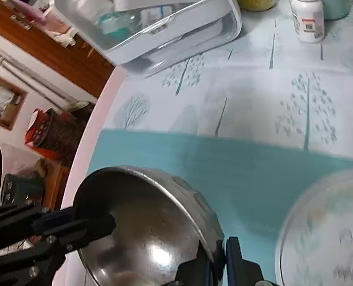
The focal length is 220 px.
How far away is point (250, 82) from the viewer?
0.327 metres

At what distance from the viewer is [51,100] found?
1.313 metres

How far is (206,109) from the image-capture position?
0.349 meters

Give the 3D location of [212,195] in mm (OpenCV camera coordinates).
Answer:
(48, 69, 287)

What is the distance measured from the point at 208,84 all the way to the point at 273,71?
109 millimetres

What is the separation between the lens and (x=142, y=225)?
0.158 m

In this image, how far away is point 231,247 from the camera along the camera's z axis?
9.6 cm

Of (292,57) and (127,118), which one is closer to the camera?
(292,57)

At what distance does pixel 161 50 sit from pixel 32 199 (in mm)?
1328

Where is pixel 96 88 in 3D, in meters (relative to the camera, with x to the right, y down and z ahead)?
(-0.494, -0.346, 1.272)

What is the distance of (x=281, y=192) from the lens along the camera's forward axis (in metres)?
0.241

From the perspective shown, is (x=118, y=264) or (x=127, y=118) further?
(x=127, y=118)

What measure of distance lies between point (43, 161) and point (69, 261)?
4.133 ft

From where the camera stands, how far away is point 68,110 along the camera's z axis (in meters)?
1.443

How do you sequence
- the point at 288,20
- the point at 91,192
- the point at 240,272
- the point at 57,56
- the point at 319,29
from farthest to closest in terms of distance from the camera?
the point at 57,56, the point at 288,20, the point at 319,29, the point at 91,192, the point at 240,272

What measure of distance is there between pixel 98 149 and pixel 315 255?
1.437 ft

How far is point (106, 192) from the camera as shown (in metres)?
0.157
